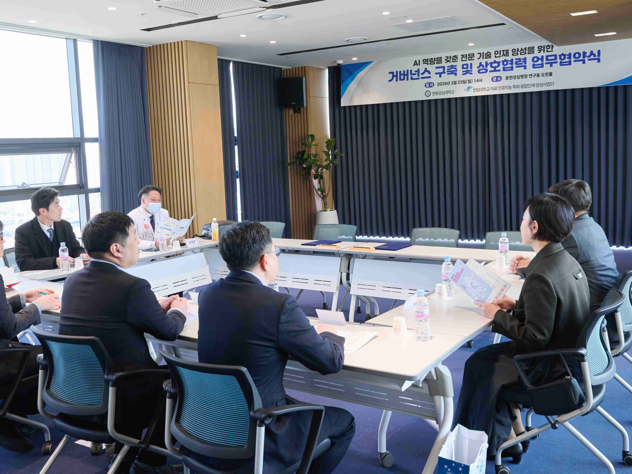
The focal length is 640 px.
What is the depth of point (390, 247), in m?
5.13
